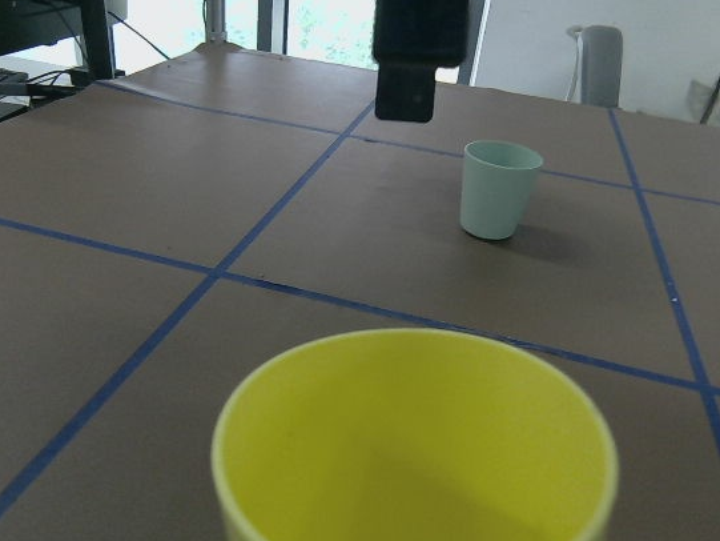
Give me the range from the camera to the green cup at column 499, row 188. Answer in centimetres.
60.5

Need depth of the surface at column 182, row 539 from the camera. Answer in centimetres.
32.0

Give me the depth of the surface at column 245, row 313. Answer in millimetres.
490

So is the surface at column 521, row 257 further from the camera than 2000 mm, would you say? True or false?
False

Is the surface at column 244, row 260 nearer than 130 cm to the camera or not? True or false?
True

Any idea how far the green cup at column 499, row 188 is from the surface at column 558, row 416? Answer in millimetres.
480

